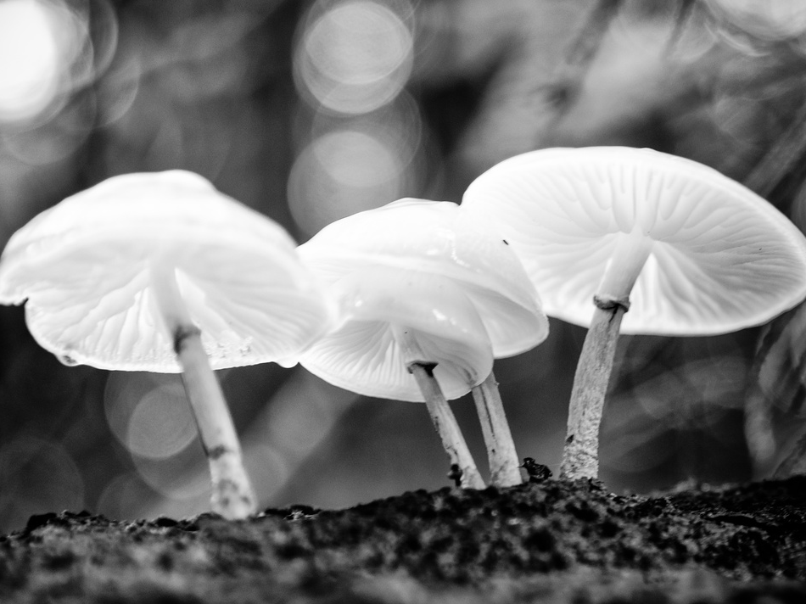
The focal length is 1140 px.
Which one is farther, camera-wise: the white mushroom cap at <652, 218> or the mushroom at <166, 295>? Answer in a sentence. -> The white mushroom cap sits farther back.
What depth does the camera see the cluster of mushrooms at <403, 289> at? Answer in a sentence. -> The cluster of mushrooms at <403, 289> sits about 160mm away.
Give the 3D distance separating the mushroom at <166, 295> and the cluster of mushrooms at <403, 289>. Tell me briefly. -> ~33mm
